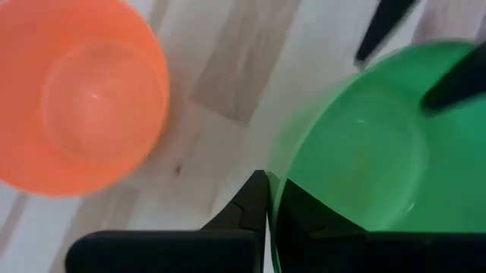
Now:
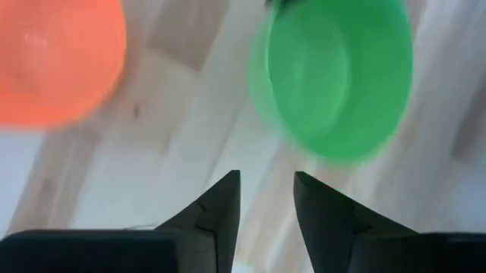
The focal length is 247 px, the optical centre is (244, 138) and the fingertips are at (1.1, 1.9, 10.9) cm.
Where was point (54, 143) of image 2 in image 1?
[92, 203]
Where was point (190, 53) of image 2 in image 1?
[236, 104]
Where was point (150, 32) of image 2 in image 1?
[195, 85]
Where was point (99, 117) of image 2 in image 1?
[140, 175]
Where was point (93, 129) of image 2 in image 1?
[133, 187]
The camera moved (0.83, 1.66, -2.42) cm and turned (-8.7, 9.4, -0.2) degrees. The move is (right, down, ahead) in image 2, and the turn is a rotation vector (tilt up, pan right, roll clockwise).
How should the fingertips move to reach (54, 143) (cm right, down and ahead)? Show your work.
In image 1: (92, 203)
Lens distortion: small
Corrected for the turn = (92, 203) rotated by (8.7, -9.4, 0.2) degrees = (35, 169)
Parallax in y = 169 - 143 = 26 px
Pixels from centre = 169 - 138 = 31 px
Depth = (focal length * move down - pixels from centre * move ahead) / parallax = (247 * 1.66 - 31 * (-2.42)) / 26 = (410.02 - (-75.02)) / 26 = 485.04 / 26 = 18.7 cm
Right of the camera: about -14.7 cm
Down from the camera: about 0.4 cm
Offset = (right, down, depth) - fingertips = (-14.7, 0.4, 18.7) - (1.1, 1.9, 10.9) = (-15.8, -1.5, 7.8) cm
Between the fingers? no
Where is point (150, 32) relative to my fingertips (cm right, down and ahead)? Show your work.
In image 1: (195, 85)
Lens distortion: small
Corrected for the turn = (195, 85) rotated by (8.7, -9.4, 0.2) degrees = (148, 40)
Parallax in y = 40 - 32 = 8 px, too small to triangulate
Depth: about 19.3 cm
Right of the camera = (x - centre x) * depth / focal length = (150 - 244) * 19.3 / 247 = -7.3 cm
Down from the camera = (y - centre y) * depth / focal length = (32 - 138) * 19.3 / 247 = -8.3 cm
Offset = (right, down, depth) - fingertips = (-7.3, -8.3, 19.3) - (1.1, 1.9, 10.9) = (-8.4, -10.2, 8.4) cm
Between the fingers? no
